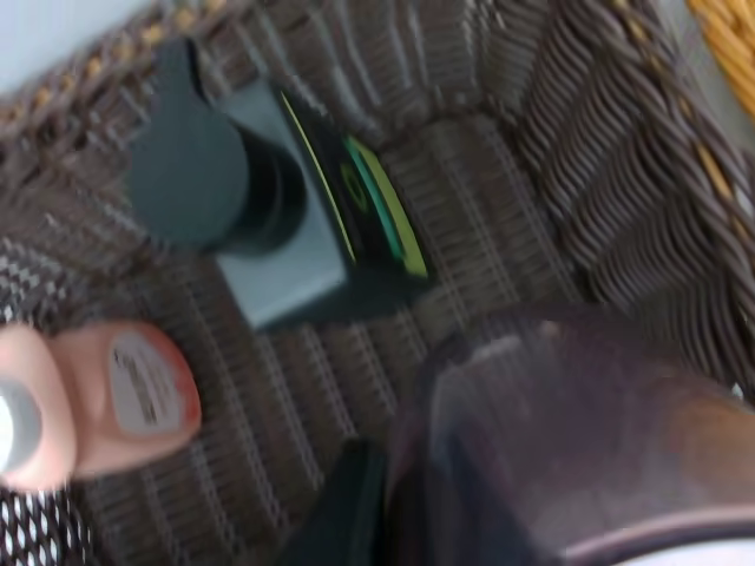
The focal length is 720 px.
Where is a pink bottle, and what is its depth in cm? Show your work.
Position in the image: (100, 400)
Edge pixels: (97, 325), (101, 474)
Apparent size = √((101 - 97)² + (474 - 325)²) = 149 px
Physical size ≈ 5.1 cm
Depth = focal length · physical size / apparent size = 720 · 5.1 / 149 = 24.6 cm
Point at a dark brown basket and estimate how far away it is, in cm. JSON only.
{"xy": [557, 162], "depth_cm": 25.6}
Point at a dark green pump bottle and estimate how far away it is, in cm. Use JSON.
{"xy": [253, 182], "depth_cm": 16.2}
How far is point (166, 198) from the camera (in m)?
0.17
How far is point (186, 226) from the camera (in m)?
0.17
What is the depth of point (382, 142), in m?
0.29
